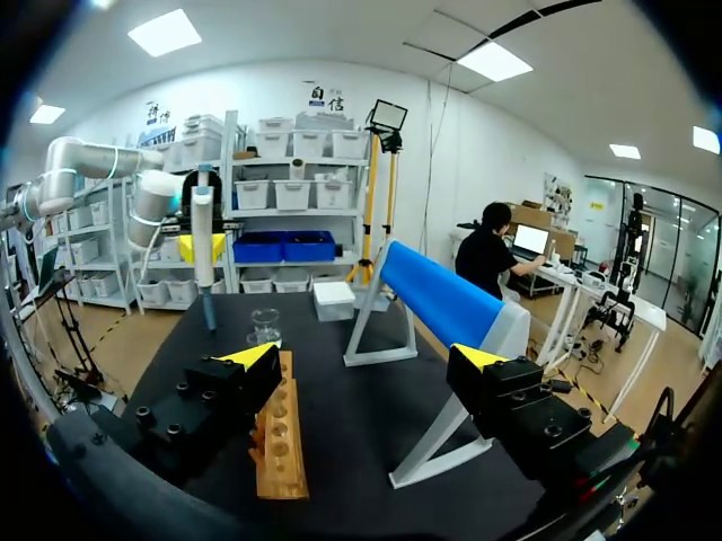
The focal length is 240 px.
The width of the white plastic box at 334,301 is 0.107 meters.
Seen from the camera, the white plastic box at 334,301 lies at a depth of 0.631 meters.
